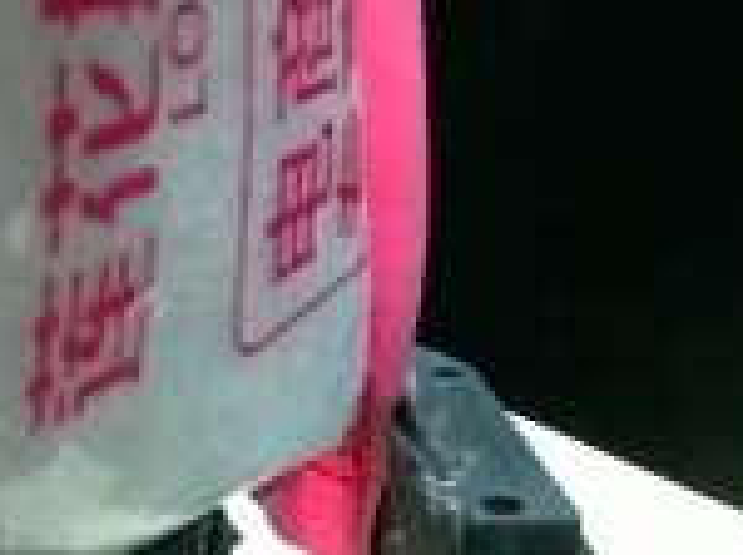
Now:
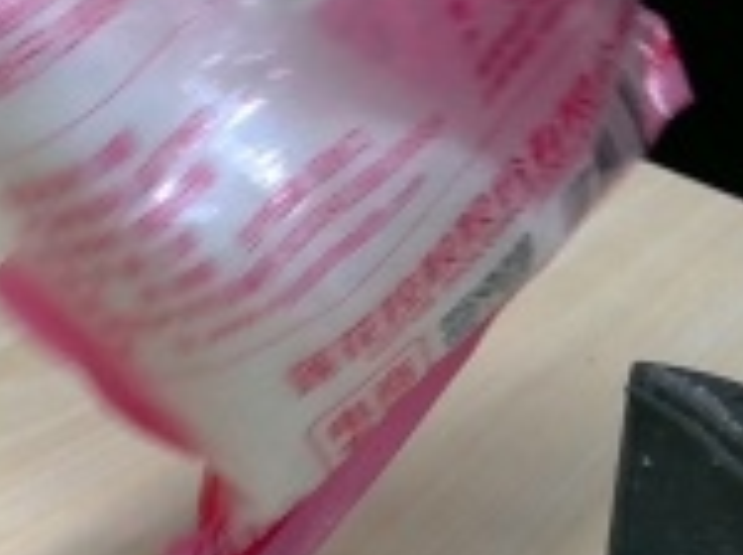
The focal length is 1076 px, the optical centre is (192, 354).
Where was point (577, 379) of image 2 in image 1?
out of view
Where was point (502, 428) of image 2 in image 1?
out of view
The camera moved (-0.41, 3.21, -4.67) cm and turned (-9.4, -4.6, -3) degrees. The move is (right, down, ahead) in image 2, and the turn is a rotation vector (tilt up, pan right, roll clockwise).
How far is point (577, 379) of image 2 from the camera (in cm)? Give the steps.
In image 1: out of view, so can't triangulate
Depth ≈ 28.3 cm
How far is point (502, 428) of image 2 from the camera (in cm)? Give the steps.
In image 1: out of view, so can't triangulate
Depth ≈ 26.0 cm
